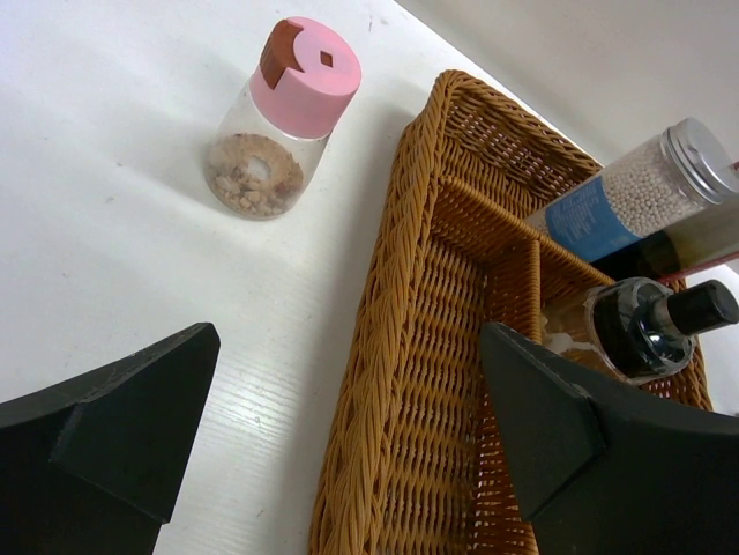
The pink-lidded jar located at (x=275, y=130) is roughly 5.0 centimetres across.
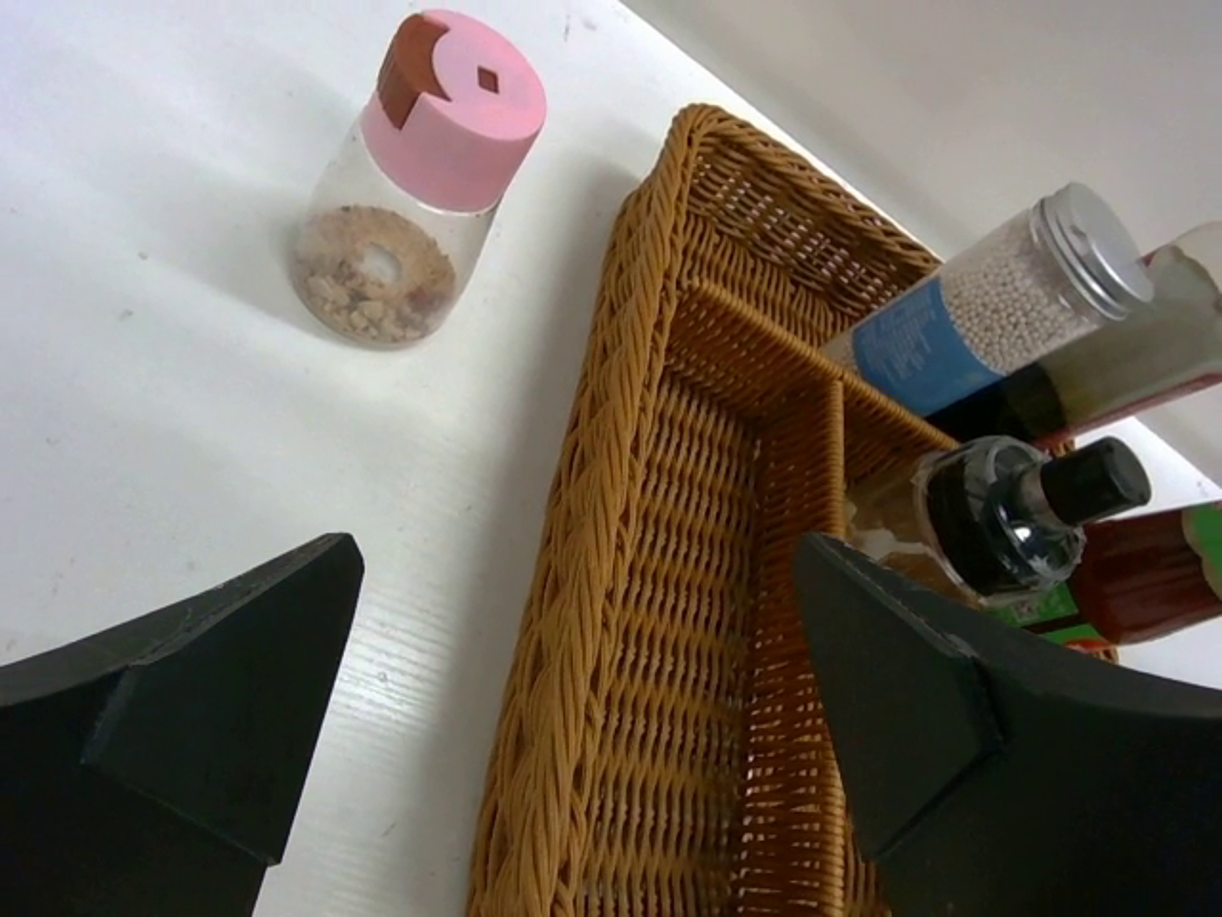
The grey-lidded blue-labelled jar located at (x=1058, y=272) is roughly 5.6 centimetres across.
